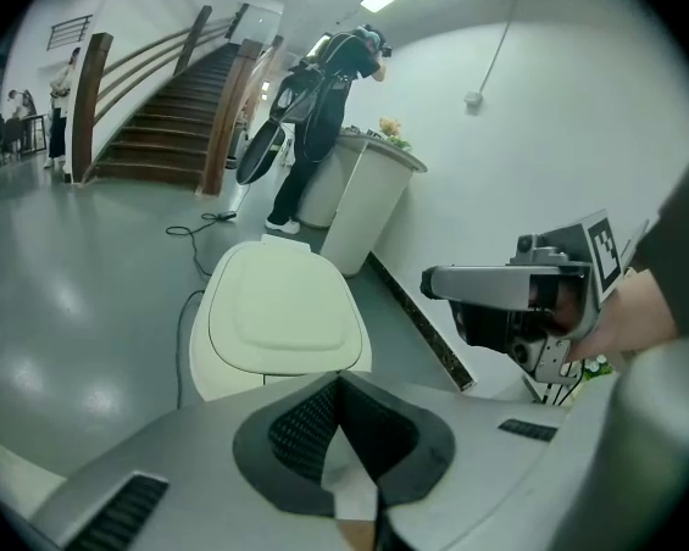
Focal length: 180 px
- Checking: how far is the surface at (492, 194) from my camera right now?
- 75.2cm
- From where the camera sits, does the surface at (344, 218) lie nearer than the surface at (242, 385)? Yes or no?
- no
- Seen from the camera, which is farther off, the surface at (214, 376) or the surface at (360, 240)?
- the surface at (360, 240)
